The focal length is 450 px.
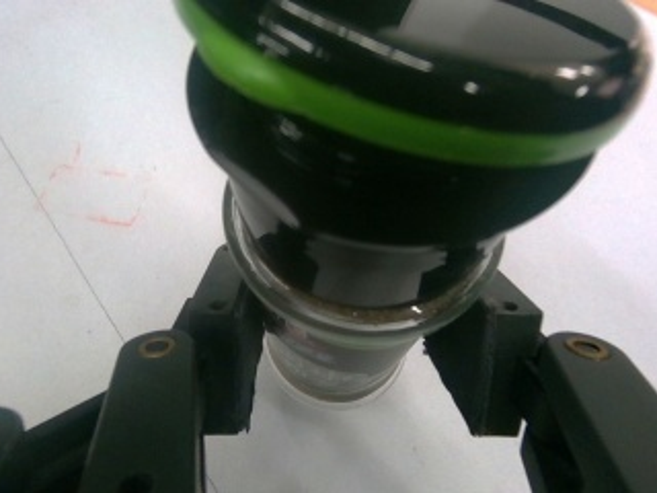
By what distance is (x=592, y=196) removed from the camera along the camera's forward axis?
18.0 cm

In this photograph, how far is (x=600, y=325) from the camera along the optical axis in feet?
0.508

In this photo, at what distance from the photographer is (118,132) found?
18.8cm

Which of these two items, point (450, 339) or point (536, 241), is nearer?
point (450, 339)

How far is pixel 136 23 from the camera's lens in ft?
0.728

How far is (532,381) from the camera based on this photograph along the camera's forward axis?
0.072 m

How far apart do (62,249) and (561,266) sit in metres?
0.183

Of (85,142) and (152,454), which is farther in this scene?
(85,142)

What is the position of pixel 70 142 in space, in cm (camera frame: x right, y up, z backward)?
(-11.1, 4.5, -18.4)

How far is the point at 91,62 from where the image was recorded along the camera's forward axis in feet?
0.682

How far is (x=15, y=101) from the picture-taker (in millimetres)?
195

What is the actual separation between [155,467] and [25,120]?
0.202 metres

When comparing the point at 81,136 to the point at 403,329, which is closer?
the point at 403,329

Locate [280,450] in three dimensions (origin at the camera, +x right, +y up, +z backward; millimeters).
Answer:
(-15, -61, -132)

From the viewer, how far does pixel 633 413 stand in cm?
5.6

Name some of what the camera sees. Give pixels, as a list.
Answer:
- clear glass jar (335,342)

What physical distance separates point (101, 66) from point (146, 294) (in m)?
0.124

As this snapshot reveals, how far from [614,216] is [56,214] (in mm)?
215
